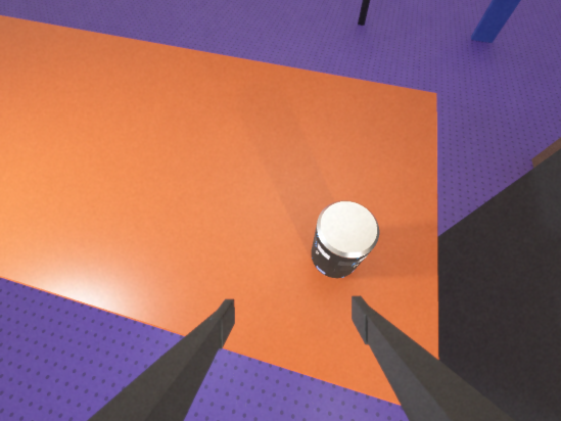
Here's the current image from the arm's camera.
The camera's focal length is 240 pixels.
**Question:** What is the distance between the camera and the surface at (43, 106)?
A: 17.4 cm
B: 56.6 cm
C: 31.4 cm
D: 102.2 cm
**Answer:** B

**Question:** Is the surface at (43, 152) at a shallower depth than the can near (343, 238)?
A: Yes
B: No
**Answer:** B

**Question:** The surface at (284, 57) or the surface at (450, 204): which one is nearer the camera?
A: the surface at (450, 204)
B: the surface at (284, 57)
**Answer:** A

**Question:** Pick the farther one: the surface at (122, 122) or the surface at (180, 283).
A: the surface at (122, 122)
B: the surface at (180, 283)
**Answer:** A

**Question:** the depth at the surface at (347, 148)?
A: 47.8 cm
B: 22.9 cm
C: 11.0 cm
D: 100.0 cm
**Answer:** A

**Question:** Tell me the distance between the surface at (43, 152) and the can near (343, 238).
A: 59.1 cm
B: 109.5 cm
**Answer:** A

**Question:** Checking: how far is the surface at (43, 106) from the surface at (122, 122)?
A: 18.9 cm
B: 12.9 cm
**Answer:** A

